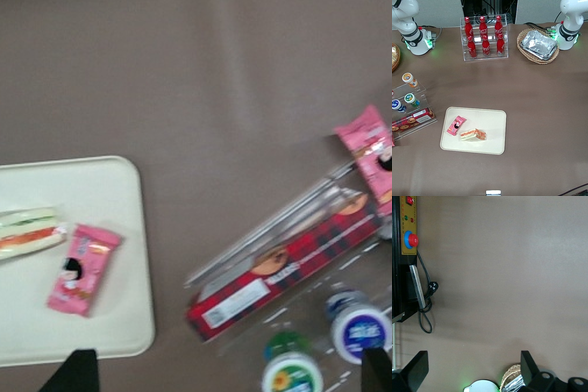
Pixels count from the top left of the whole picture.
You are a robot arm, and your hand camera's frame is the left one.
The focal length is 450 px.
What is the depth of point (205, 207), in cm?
59.4
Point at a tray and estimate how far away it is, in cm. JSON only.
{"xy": [14, 320], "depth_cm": 60.0}
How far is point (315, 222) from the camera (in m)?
0.515
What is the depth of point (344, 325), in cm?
42.8
